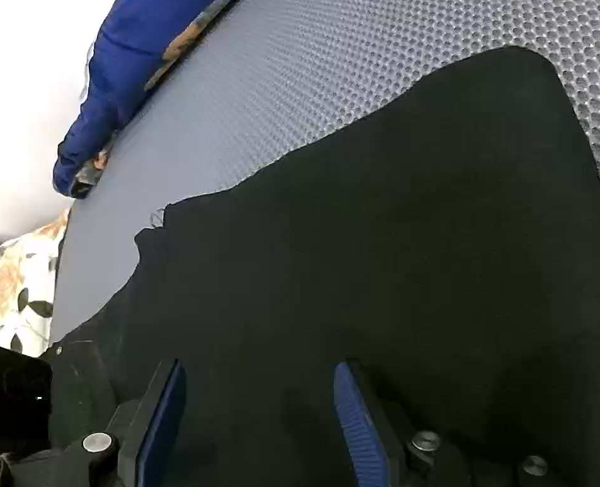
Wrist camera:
The point at <279, 69> and the black pants at <385, 294>: distance? (Unit: mm)
Answer: approx. 180 mm
The point at <104, 10> and the point at <7, 475>: distance? (Unit: mm)
Answer: approx. 581 mm
The point at <490, 203> and the point at <289, 226>: distance? (Unit: mm)
Answer: approx. 96 mm
The point at <400, 27> and the point at <447, 272>: distance? (Unit: mm)
Answer: approx. 132 mm
How far from the camera would you say the point at <447, 272> is? (Unit: mm)
Answer: approx. 122 mm
Figure out the depth difference between the point at <104, 10> and the closer point at <490, 203>
(Unit: mm)
Answer: approx. 315 mm
For this image, determine the depth of the black pants at <385, 294>. (Unit: mm)
Answer: approx. 136 mm
